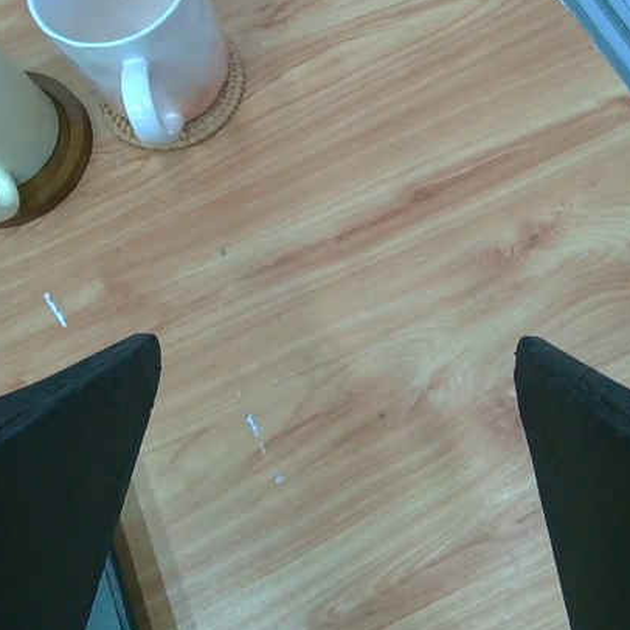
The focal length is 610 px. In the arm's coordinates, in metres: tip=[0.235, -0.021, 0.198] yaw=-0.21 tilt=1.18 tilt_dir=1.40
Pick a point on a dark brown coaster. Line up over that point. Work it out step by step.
Dark brown coaster: pixel (42, 193)
Spot straight below the gripper: (378, 417)
Error right in the image ≈ -0.210 m
Error up in the image ≈ 0.135 m
Image right, in the arm's axes = (cos(yaw), sin(yaw)) = (cos(-0.21), sin(-0.21)) = (0.978, -0.208)
Image up, in the arm's axes = (-sin(yaw), cos(yaw)) = (0.208, 0.978)
Move = error right × image right + error up × image up = -0.210 × (0.978, -0.208) + 0.135 × (0.208, 0.978) = (-0.177, 0.176) m
Goal = tip + move = (0.235, -0.021) + (-0.177, 0.176) = (0.058, 0.155) m
Distance to move = √((-0.177)² + 0.176²) = 0.250 m
Lined up before moving (within 0.02 m)? 0.250 ≥ 0.02, so no
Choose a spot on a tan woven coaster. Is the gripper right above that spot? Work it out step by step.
Tan woven coaster: pixel (200, 129)
Spot straight below the gripper: (378, 417)
Error right in the image ≈ -0.113 m
Error up in the image ≈ 0.178 m
Image right, in the arm's axes = (cos(yaw), sin(yaw)) = (cos(-0.21), sin(-0.21)) = (0.978, -0.208)
Image up, in the arm's axes = (-sin(yaw), cos(yaw)) = (0.208, 0.978)
Move = error right × image right + error up × image up = -0.113 × (0.978, -0.208) + 0.178 × (0.208, 0.978) = (-0.073, 0.198) m
Goal = tip + move = (0.235, -0.021) + (-0.073, 0.198) = (0.162, 0.177) m
Distance to move = √((-0.073)² + 0.198²) = 0.211 m
Lined up (within 0.02 m)? 0.211 ≥ 0.02, so no
